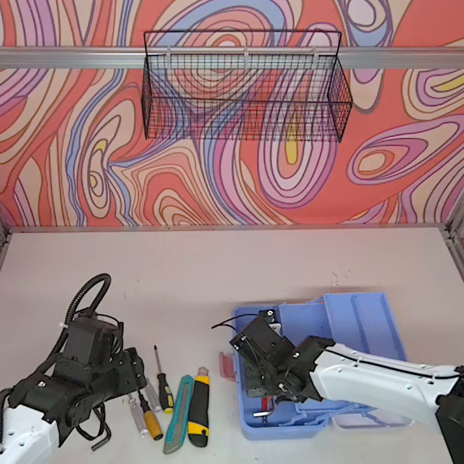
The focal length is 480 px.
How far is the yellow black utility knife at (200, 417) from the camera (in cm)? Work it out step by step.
Real span ≈ 11.5 cm
Edges: (200, 386), (200, 448)
Apparent span = 448 − 386 = 62 px
Depth = focal length × real span / apparent span = 480 × 11.5 / 62 = 89.0 cm
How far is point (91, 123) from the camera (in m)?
1.059
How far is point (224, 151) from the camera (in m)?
1.119
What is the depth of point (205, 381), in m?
0.950
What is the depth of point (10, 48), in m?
0.921
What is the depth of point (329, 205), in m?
1.236
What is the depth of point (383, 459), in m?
0.860
